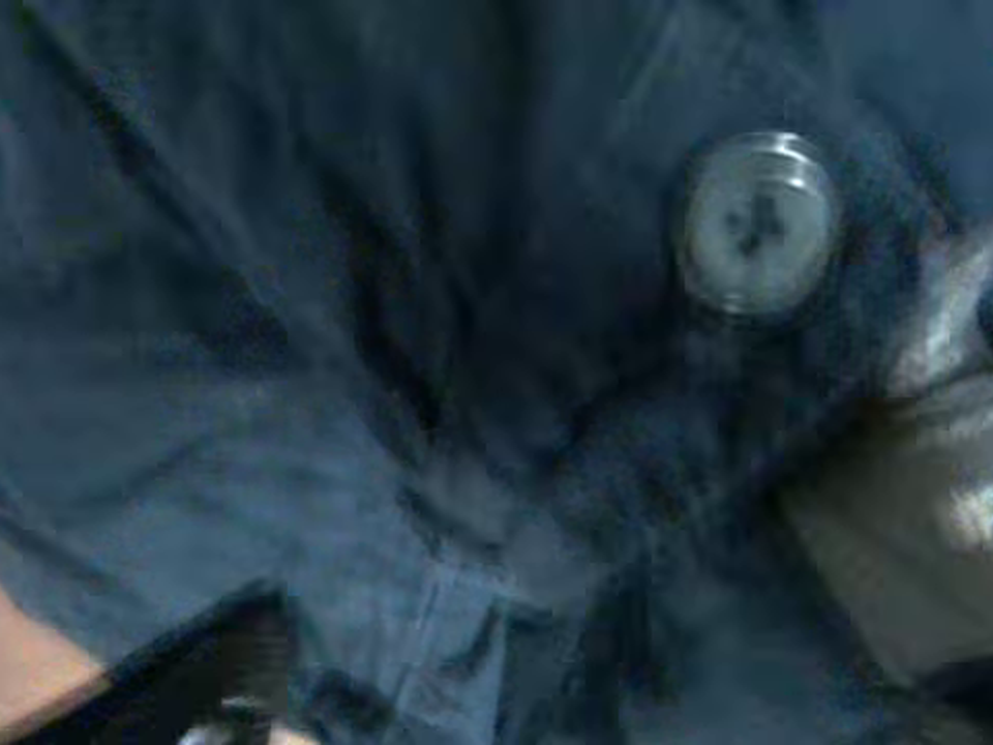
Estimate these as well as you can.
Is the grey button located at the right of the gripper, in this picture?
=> yes
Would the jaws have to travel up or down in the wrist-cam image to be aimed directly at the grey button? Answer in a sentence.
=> In image space, the end effector points at the grey button after moving up.
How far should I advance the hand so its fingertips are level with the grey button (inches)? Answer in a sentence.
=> The axial distance from the jaws to the grey button is 1.9 inches.
